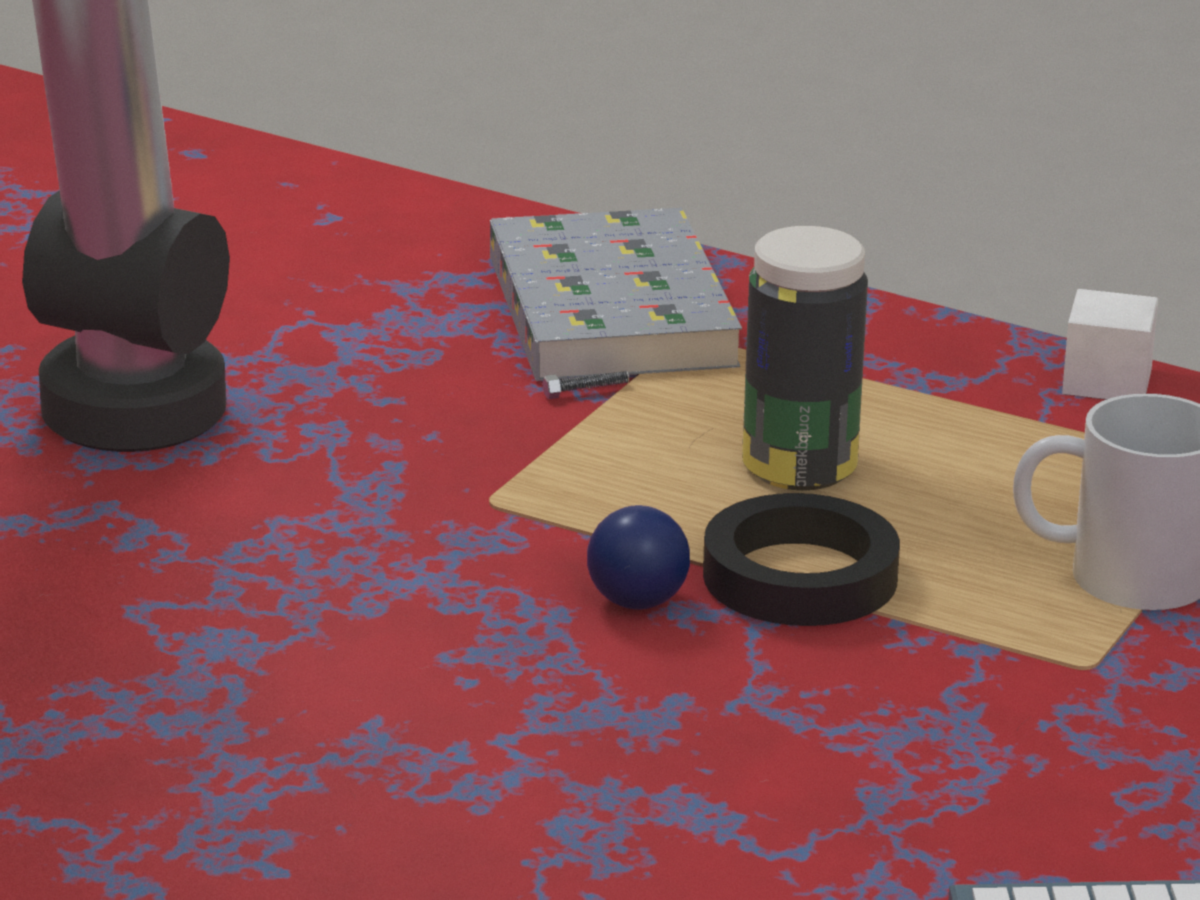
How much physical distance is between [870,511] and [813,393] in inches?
3.22

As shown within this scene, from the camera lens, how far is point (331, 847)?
5.609 ft

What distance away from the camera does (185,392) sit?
6.798 feet

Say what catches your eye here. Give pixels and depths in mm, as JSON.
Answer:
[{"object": "book", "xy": [613, 293], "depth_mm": 2214}, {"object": "jar", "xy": [804, 357], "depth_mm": 1995}]

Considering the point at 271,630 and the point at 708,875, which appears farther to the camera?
the point at 271,630

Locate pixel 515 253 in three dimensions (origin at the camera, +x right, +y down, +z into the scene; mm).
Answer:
(-55, -127, 2266)

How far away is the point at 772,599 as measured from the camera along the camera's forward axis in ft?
6.227

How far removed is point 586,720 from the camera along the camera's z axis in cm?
181.7

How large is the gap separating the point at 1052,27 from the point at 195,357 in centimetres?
320.8

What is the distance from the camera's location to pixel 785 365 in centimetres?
200.0

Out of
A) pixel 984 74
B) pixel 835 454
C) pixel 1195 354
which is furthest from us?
pixel 984 74

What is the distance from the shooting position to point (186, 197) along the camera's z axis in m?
2.413

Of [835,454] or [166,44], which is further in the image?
[166,44]

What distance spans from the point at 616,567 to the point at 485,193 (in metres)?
0.597

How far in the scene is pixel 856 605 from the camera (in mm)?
1905

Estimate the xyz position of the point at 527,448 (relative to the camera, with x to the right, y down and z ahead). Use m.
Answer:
(-0.043, -0.001, 2.088)

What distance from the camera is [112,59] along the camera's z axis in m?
1.966

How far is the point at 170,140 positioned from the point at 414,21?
264.5 centimetres
